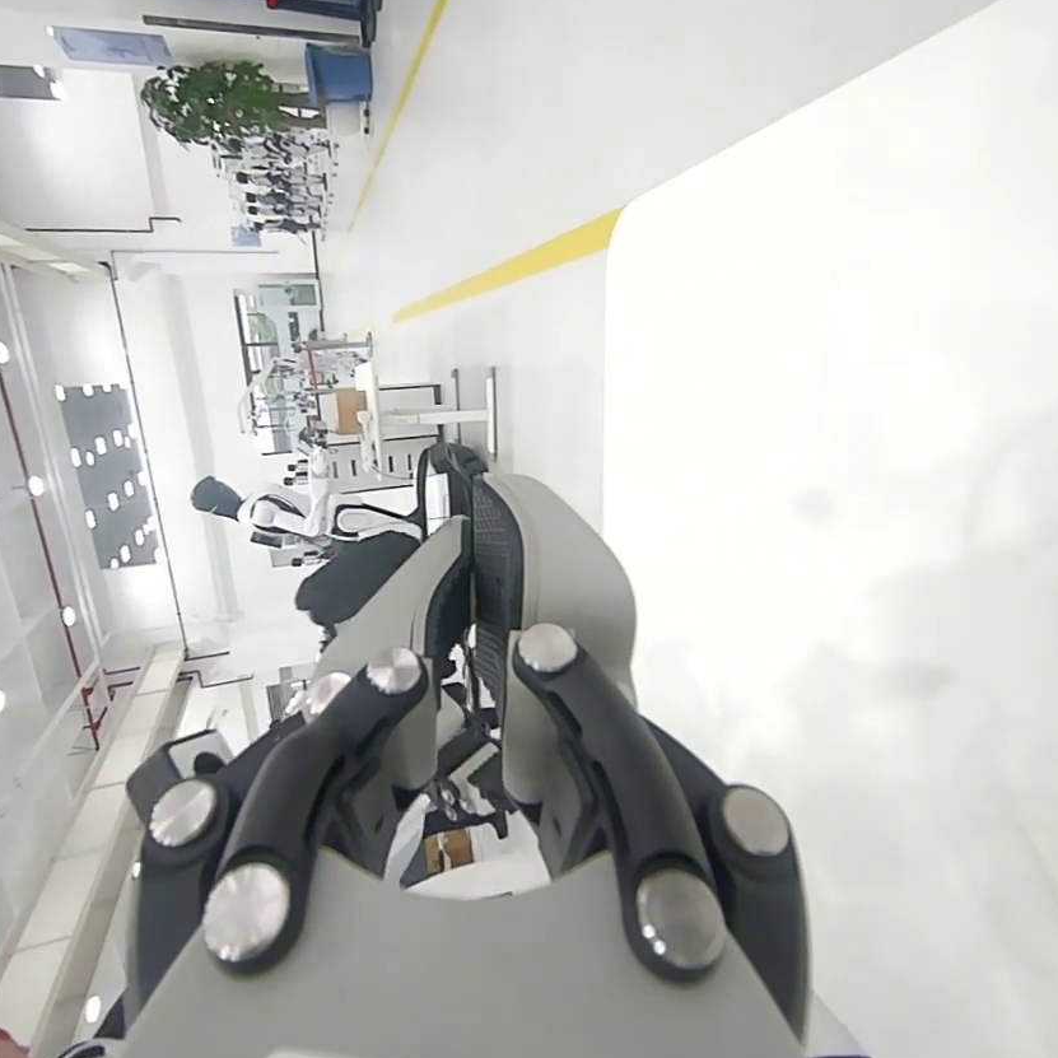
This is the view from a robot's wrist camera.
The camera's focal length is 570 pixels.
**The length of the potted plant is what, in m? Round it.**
1.1 m

